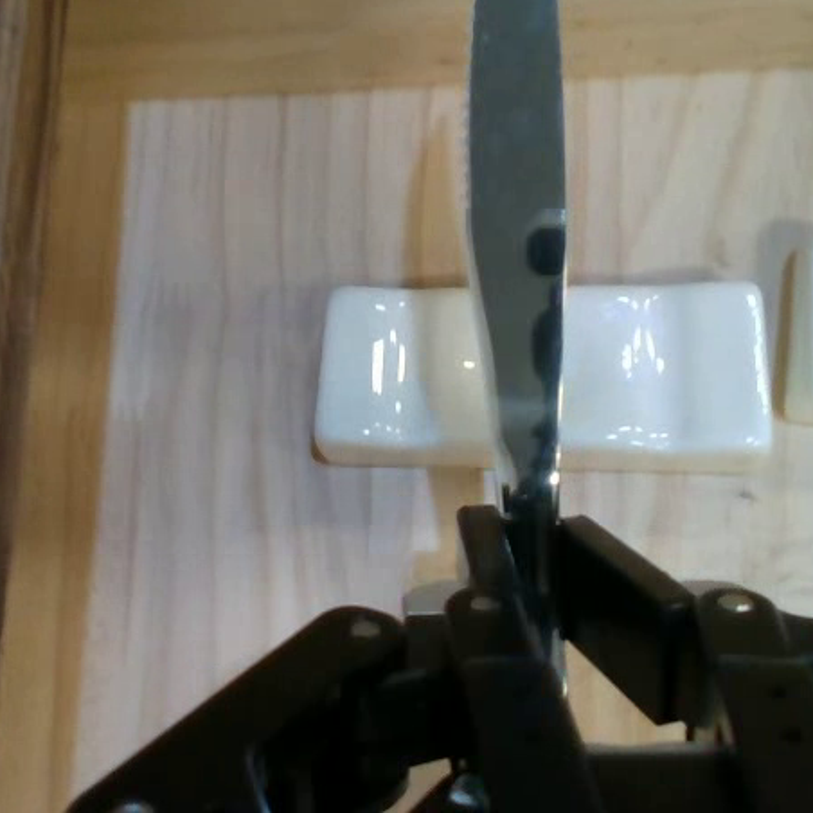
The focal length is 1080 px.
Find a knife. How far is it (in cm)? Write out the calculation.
Position in the image: (517, 193)
Edge pixels: (472, 270), (563, 270)
Size in the image = 563 - 472 = 91 px
True size ~ 1.4 cm
Distance = focal length * true size / size in the image = 1080 * 1.4 / 91 = 16.6 cm
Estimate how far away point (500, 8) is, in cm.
16.0
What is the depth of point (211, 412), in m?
0.29
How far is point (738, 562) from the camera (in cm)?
25.7
